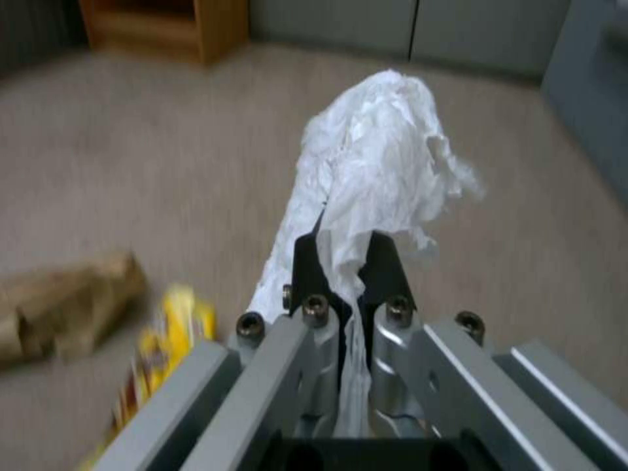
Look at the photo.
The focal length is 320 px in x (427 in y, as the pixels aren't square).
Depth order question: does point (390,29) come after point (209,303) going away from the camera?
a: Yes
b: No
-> a
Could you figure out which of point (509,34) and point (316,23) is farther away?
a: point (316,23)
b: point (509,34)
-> a
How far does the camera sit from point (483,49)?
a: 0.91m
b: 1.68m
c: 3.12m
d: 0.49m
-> a
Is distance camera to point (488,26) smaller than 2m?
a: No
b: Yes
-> b
